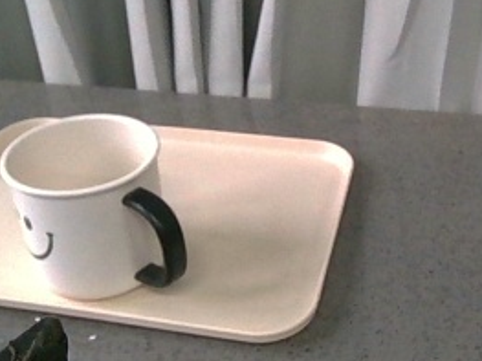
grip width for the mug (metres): 0.084
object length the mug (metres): 0.121
